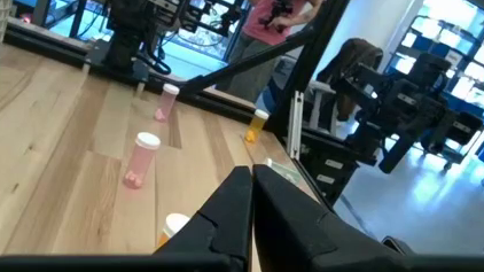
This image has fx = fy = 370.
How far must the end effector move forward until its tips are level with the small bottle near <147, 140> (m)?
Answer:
0.280 m.
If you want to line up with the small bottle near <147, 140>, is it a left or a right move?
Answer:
Left.
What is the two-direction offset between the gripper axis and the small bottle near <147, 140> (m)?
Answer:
0.087 m left; 0.109 m down.
